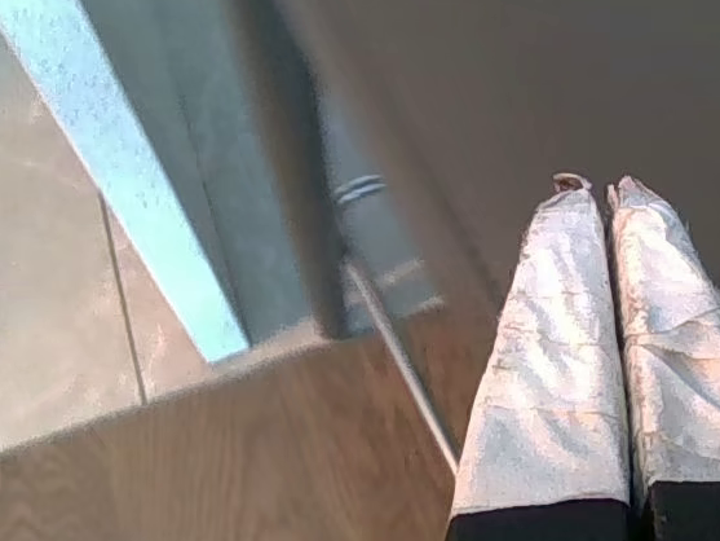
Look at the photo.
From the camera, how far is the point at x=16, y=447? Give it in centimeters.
77.2
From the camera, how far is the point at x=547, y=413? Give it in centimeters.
9.1
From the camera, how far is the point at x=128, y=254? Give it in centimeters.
85.7
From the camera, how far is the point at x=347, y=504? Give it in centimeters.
72.1
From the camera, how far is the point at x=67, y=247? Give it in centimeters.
86.6
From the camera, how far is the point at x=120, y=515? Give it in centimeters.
73.6
